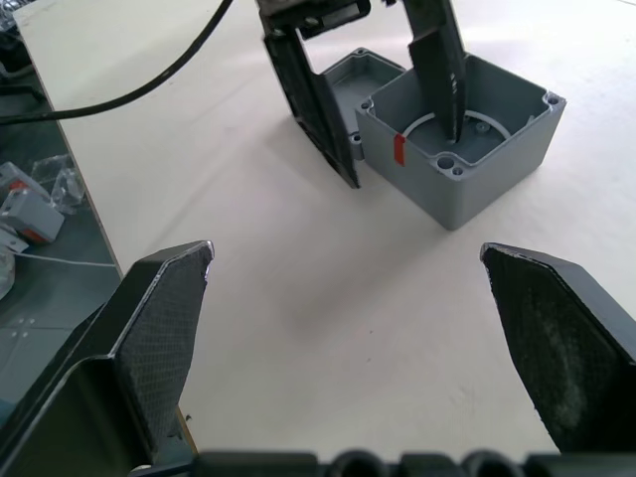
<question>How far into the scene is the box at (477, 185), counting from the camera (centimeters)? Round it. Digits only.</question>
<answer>18</answer>
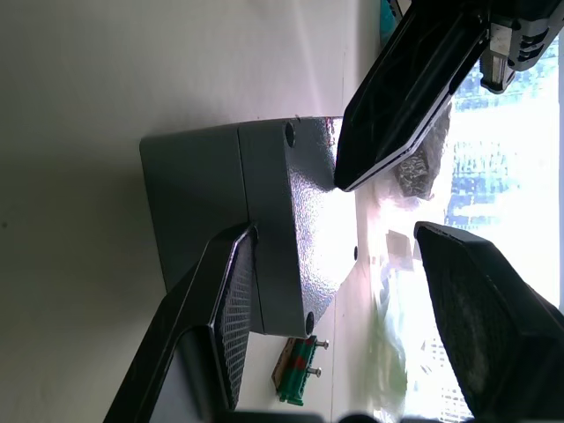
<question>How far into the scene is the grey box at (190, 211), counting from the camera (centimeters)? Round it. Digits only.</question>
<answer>11</answer>
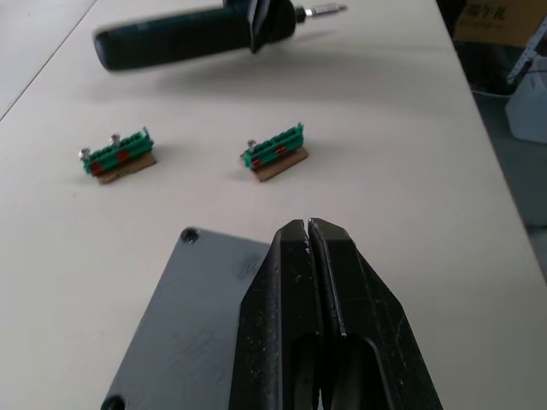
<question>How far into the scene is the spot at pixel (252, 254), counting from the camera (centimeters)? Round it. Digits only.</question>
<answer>14</answer>
